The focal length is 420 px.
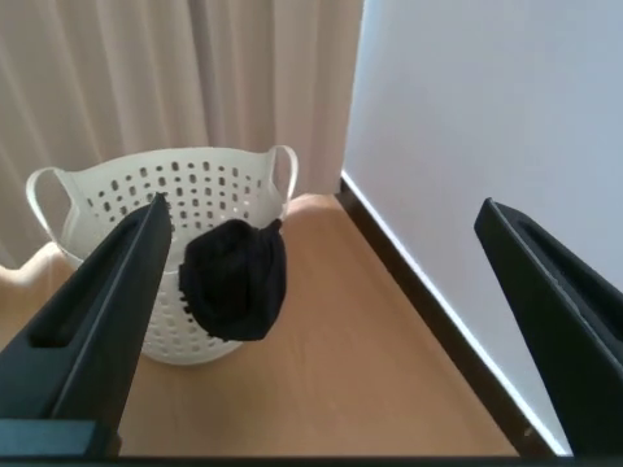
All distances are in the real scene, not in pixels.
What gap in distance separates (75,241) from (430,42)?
77.8 centimetres

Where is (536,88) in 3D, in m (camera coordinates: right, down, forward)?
(0.329, -0.212, 0.622)

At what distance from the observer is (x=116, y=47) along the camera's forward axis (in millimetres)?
778

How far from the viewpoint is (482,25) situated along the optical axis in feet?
2.260

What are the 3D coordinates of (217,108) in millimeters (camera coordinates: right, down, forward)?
(-218, -292, 969)

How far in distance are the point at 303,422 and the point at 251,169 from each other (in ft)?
1.766

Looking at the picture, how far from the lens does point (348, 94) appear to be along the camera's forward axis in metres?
1.094

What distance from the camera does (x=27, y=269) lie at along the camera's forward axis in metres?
1.066

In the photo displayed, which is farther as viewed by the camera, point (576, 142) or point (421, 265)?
point (421, 265)

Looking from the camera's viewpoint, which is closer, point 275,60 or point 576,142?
point 576,142

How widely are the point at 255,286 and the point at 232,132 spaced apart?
1.652 feet

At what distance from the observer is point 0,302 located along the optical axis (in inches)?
38.69

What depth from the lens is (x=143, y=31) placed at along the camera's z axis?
2.656 feet

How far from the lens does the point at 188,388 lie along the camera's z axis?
2.840 feet

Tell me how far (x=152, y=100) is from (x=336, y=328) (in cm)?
66.5

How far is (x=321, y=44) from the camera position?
1.007m

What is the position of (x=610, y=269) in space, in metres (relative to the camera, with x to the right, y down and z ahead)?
(0.408, 0.049, 0.582)

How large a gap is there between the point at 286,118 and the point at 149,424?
0.770m

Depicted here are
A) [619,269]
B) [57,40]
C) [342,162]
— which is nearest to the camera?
[619,269]

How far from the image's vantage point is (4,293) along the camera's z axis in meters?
1.003

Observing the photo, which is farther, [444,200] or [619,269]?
[444,200]

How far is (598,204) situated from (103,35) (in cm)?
85.1

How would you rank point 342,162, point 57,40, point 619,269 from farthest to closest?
point 342,162 > point 57,40 > point 619,269
